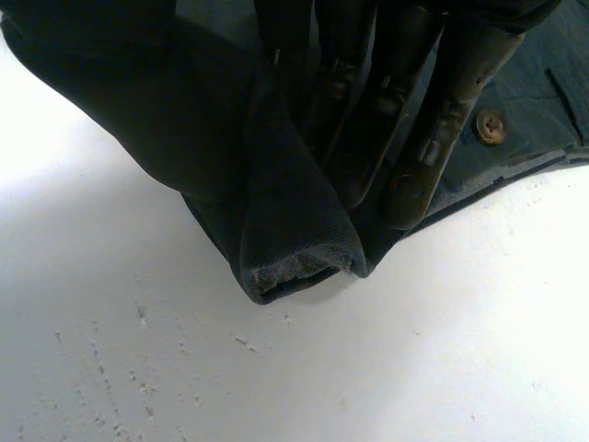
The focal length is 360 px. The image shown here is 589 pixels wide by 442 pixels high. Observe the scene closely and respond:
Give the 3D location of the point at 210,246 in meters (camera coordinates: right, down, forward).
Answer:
(-0.026, 0.009, 0.118)

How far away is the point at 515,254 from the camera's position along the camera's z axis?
17.3cm

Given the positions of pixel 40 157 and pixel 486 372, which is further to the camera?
pixel 486 372

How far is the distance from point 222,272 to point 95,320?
38 millimetres

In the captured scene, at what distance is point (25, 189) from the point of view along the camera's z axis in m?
0.10

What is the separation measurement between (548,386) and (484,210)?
3.17 inches

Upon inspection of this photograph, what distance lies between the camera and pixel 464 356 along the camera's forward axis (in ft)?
0.47

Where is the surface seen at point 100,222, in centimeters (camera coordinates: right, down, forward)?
(-5.8, 0.1, 10.9)

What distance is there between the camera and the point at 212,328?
0.363ft

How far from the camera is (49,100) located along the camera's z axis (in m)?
0.12

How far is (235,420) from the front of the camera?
105 millimetres

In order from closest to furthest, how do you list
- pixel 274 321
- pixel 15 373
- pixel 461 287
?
pixel 15 373 → pixel 274 321 → pixel 461 287

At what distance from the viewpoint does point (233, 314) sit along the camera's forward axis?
4.49 inches

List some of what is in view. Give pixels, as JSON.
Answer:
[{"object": "button", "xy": [489, 126]}]

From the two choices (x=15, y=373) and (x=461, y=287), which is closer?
(x=15, y=373)

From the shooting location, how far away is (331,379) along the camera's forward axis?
0.390 feet

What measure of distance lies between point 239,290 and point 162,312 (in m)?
0.02

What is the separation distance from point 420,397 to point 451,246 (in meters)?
0.07
